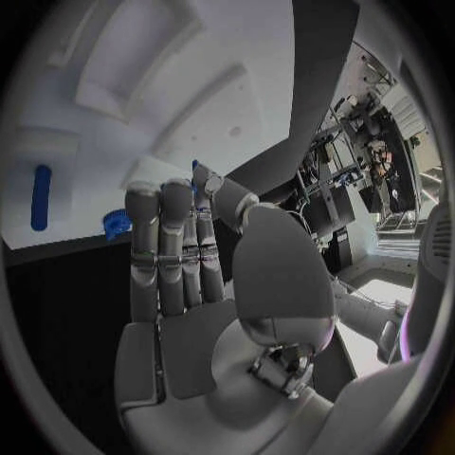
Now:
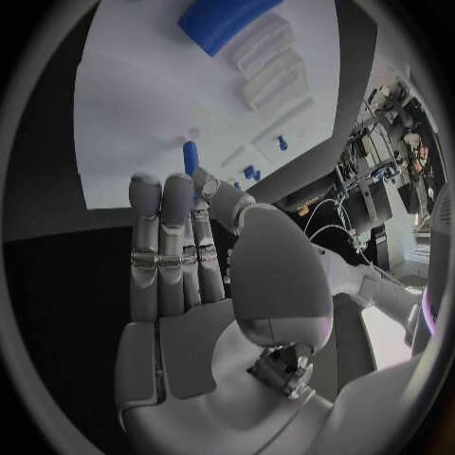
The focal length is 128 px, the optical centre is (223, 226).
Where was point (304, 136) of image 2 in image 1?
[246, 131]
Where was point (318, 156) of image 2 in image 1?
[274, 161]
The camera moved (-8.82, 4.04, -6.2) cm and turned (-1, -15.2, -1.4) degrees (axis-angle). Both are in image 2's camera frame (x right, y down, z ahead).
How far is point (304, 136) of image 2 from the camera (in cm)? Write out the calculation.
Match in image 1: (246, 131)
Lens distortion: too large to triangulate
Depth ≈ 19.7 cm
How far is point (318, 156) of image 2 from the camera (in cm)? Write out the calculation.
Match in image 1: (274, 161)
Lens distortion: too large to triangulate
Depth ≈ 30.9 cm
